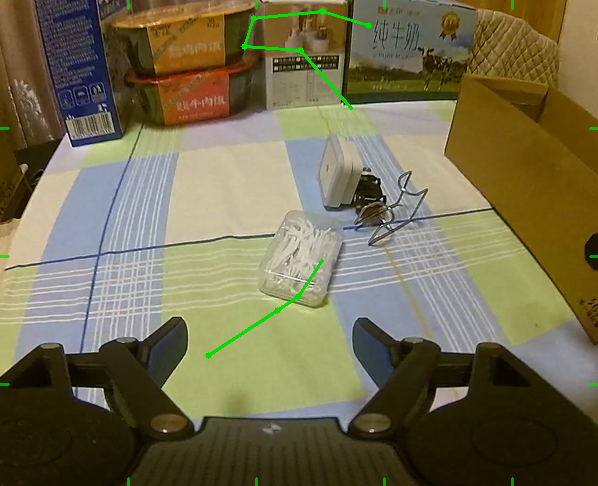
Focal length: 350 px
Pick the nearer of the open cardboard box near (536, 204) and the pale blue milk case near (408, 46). The open cardboard box
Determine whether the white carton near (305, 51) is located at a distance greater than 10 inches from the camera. Yep
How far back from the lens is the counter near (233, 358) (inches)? Around 10.0 inches
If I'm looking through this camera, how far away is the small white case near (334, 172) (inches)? Around 13.4 inches
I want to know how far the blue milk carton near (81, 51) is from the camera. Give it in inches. Around 13.8 inches
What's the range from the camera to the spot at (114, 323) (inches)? Around 10.4 inches
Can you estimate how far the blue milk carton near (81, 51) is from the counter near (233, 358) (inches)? Around 17.1 inches
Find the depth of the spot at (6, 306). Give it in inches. Around 10.2 inches
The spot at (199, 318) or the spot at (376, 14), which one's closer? The spot at (199, 318)
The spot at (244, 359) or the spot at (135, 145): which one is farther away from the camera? The spot at (135, 145)
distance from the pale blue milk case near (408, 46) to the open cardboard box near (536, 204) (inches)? Around 13.9 inches
